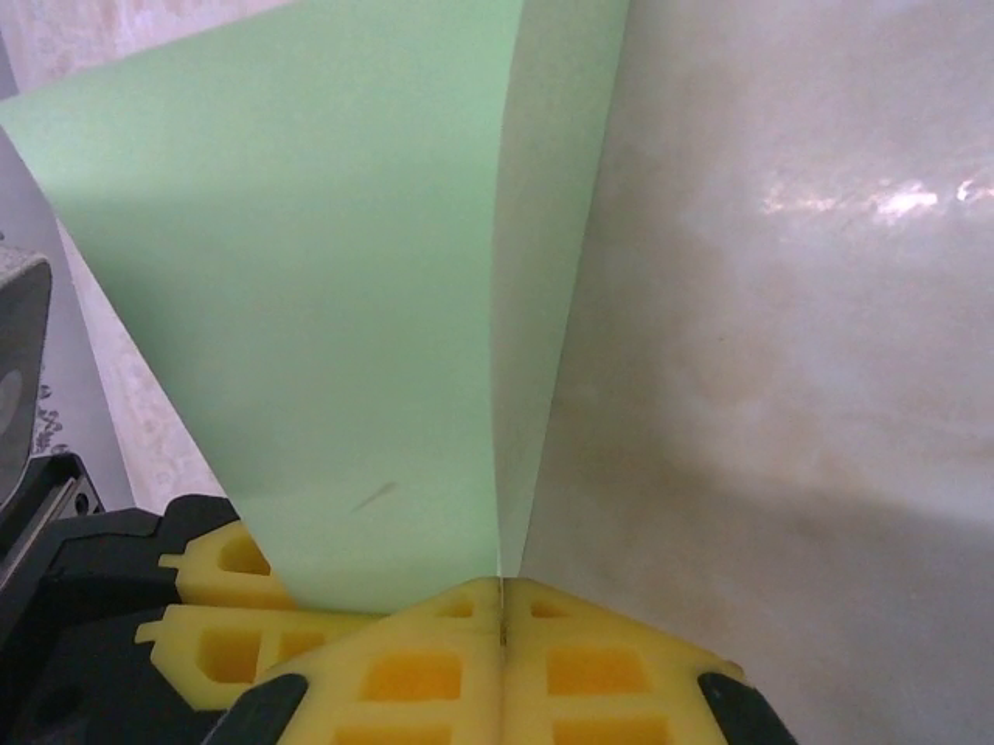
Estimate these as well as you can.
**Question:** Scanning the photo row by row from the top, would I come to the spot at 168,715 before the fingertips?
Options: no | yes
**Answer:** no

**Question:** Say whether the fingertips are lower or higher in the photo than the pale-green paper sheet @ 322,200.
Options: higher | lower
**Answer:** lower

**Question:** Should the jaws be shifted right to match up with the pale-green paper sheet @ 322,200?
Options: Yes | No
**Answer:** No

